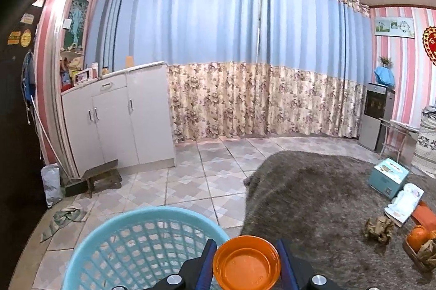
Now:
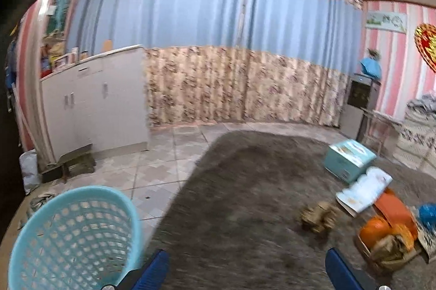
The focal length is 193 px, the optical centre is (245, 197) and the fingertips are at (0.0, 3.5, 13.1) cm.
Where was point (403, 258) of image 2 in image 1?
out of view
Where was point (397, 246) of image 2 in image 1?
out of view
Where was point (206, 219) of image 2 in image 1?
[296, 237]
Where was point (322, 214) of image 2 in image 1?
[385, 226]
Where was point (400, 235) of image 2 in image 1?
out of view
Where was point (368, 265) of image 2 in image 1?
[416, 264]
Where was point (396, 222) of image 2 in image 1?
[431, 228]
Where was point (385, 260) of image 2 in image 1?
[429, 259]
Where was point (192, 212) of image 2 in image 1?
[280, 231]
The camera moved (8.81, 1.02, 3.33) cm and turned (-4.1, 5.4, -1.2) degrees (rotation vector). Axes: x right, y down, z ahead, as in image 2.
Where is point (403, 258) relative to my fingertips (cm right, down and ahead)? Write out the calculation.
In image 1: out of view, so can't triangulate
Depth ≈ 15.1 cm
Right of the camera ≈ 17.5 cm
Down from the camera ≈ 6.7 cm
Offset = (right, down, depth) − fingertips = (17.5, 6.7, 15.1) − (0.0, 3.5, 13.1) = (17.5, 3.2, 2.0) cm
Would the fingertips close on that exact spot? no
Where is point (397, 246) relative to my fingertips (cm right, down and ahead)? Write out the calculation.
In image 1: out of view, so can't triangulate
Depth ≈ 15.9 cm
Right of the camera ≈ 16.9 cm
Down from the camera ≈ 5.4 cm
Offset = (right, down, depth) − fingertips = (16.9, 5.4, 15.9) − (0.0, 3.5, 13.1) = (16.9, 1.9, 2.8) cm
Would the fingertips close on that exact spot? no
